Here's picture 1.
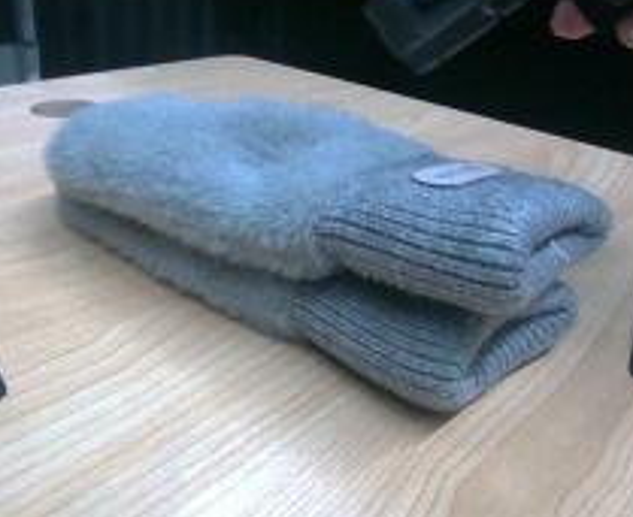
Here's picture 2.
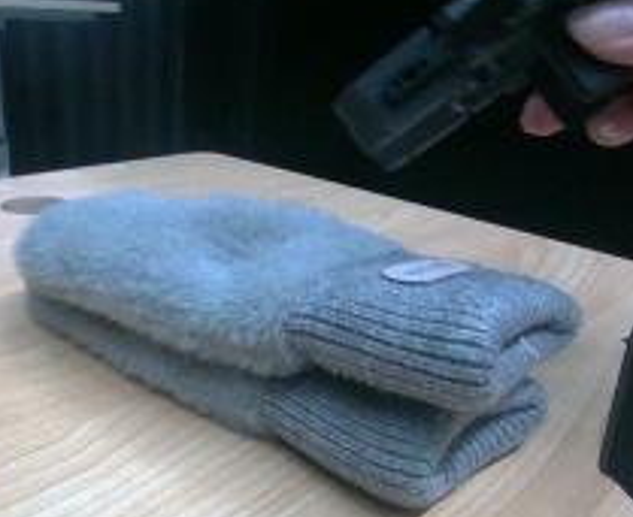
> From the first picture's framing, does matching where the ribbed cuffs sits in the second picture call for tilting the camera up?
yes
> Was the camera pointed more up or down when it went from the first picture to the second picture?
up
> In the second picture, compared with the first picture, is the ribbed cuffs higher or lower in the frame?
lower
